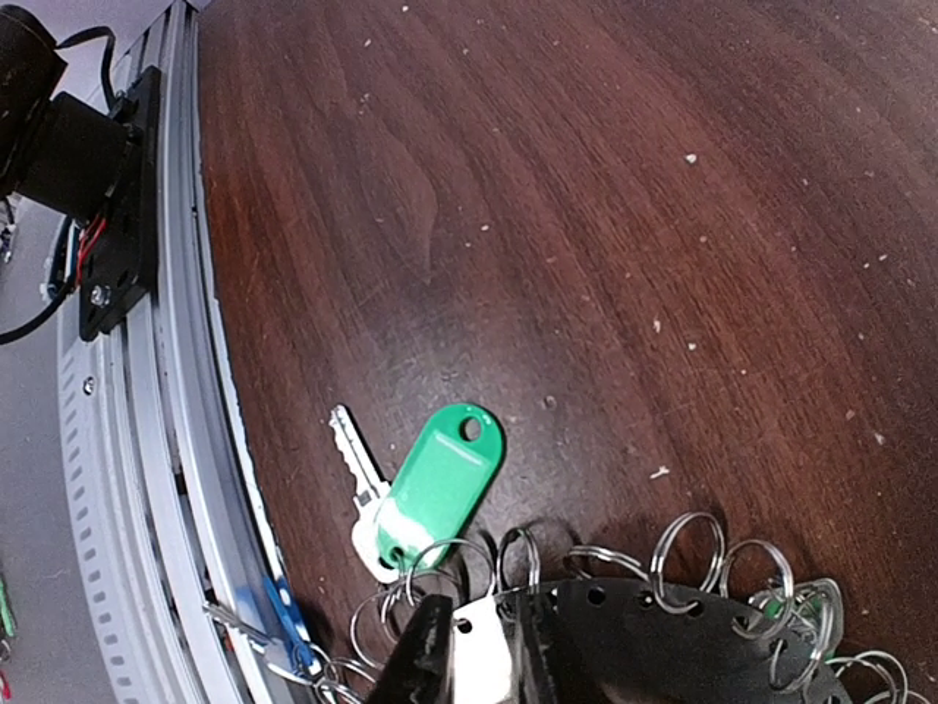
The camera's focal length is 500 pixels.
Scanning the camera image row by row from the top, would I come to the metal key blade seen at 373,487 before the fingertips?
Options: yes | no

yes

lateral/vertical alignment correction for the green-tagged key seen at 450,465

left: 0.8 centimetres and up: 0.9 centimetres

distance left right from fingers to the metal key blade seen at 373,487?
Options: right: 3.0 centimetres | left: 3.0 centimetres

left: 3.0 centimetres

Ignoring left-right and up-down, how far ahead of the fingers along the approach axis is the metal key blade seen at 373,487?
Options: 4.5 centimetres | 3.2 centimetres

4.5 centimetres

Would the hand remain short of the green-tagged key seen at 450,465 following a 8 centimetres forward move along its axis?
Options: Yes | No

No

